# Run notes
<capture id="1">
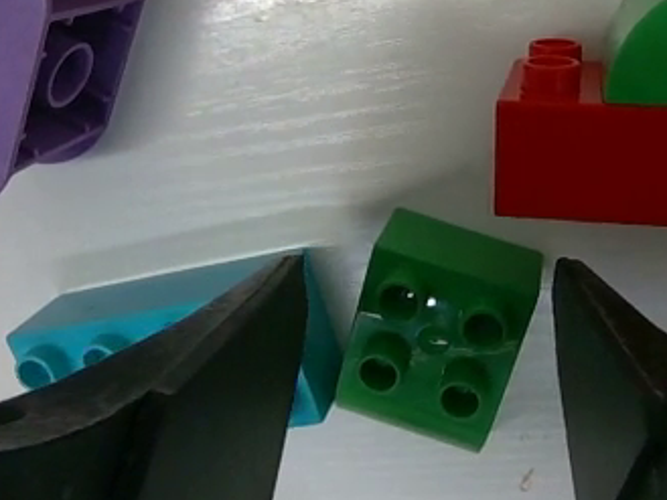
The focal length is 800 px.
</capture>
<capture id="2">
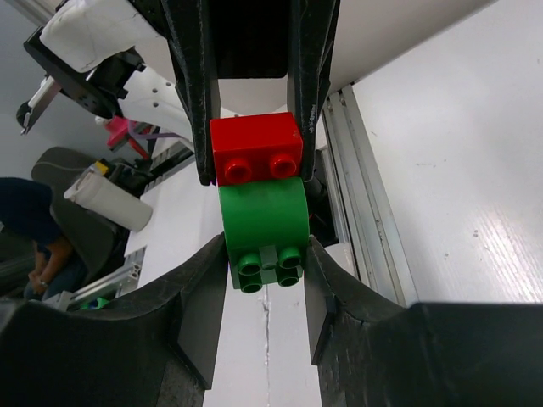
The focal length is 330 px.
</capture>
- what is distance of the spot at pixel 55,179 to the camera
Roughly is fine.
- 244 cm
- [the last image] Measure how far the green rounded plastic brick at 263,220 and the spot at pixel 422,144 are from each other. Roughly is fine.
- 44 cm
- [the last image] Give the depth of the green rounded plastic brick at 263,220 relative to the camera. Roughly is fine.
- 12 cm
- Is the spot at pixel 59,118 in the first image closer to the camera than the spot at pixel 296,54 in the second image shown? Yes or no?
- No
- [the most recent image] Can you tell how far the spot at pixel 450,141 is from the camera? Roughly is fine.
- 46 cm
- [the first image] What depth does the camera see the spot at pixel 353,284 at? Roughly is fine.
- 17 cm
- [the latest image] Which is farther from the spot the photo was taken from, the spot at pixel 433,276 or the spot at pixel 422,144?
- The spot at pixel 422,144
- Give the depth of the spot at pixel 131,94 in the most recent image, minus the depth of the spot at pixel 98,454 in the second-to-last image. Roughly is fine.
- 35 cm
